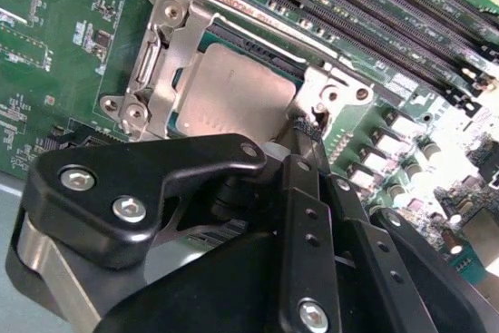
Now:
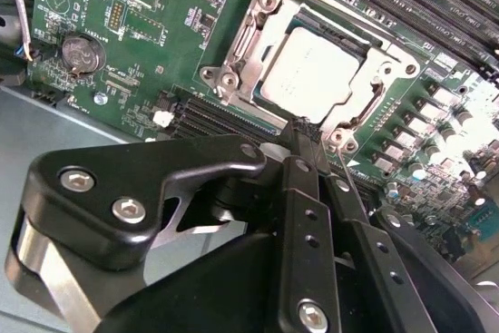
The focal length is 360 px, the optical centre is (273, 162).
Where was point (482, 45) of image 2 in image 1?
[446, 63]
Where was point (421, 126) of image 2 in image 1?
[380, 162]
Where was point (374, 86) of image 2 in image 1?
[318, 115]
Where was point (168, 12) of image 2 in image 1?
[49, 27]
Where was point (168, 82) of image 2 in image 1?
[63, 115]
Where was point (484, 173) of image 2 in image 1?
[458, 217]
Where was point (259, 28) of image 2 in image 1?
[164, 46]
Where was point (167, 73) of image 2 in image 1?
[60, 104]
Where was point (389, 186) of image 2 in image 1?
hidden
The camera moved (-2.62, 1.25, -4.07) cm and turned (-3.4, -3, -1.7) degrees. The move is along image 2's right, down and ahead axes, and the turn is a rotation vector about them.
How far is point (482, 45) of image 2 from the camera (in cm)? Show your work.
Match in image 1: (446, 63)
Lens distortion: small
With the camera's turn undone = (446, 63) rotated by (3.4, 3, 1.7) degrees = (477, 42)
Shift in x = 477 - 482 = -5 px, too small to triangulate
Depth by eye: about 17.7 cm
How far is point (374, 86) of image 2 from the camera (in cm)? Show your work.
Match in image 1: (318, 115)
Lens distortion: small
With the camera's turn undone = (318, 115) rotated by (3.4, 3, 1.7) degrees = (340, 94)
Shift in x = 340 - 374 = -34 px
Pixels from centre = 340 - 273 = 67 px
Depth = (focal length * move right - pixels from centre * move ahead) / shift = (360 * (-2.62) - 67 * (-4.07)) / (-34) = (-943.2 - (-272.69)) / (-34) = -670.51 / (-34) = 19.7 cm
